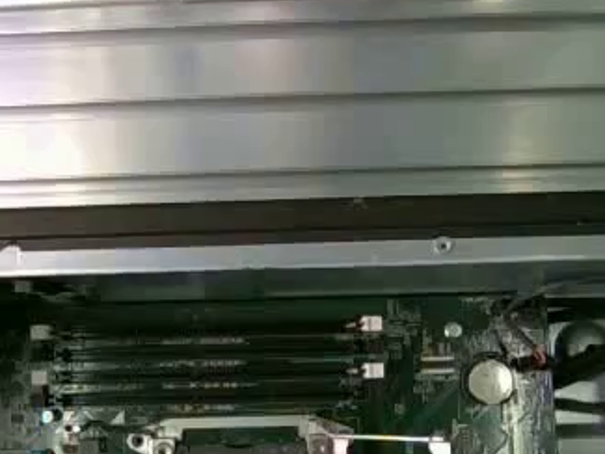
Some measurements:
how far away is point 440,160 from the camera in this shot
37.9 centimetres
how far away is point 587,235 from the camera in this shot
20.1 centimetres
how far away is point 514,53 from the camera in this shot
39.4 centimetres
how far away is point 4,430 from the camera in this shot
32.1 centimetres
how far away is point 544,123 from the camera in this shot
38.6 centimetres
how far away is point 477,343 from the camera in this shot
34.4 centimetres
